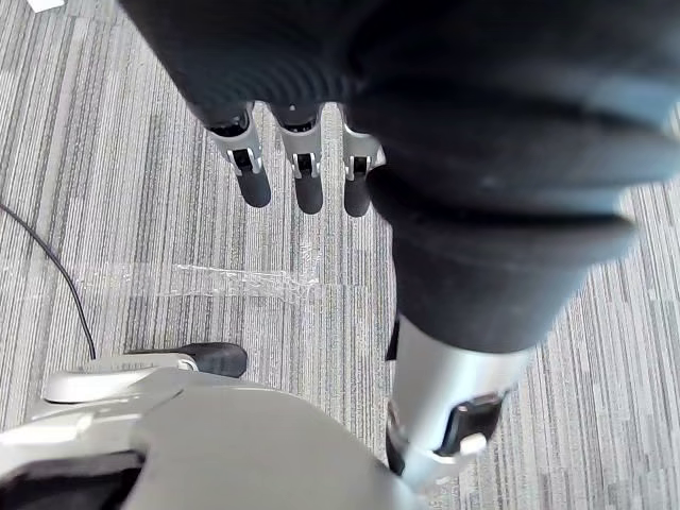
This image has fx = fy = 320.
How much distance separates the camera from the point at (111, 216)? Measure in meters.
Around 0.52 meters.
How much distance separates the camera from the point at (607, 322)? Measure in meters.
Around 0.91 meters.
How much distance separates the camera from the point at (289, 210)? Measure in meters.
Around 0.62 meters.
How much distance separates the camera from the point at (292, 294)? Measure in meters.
Around 0.60 meters.
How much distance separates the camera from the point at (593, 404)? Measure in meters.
Around 0.83 meters.
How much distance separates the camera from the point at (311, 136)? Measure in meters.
Around 0.14 meters.
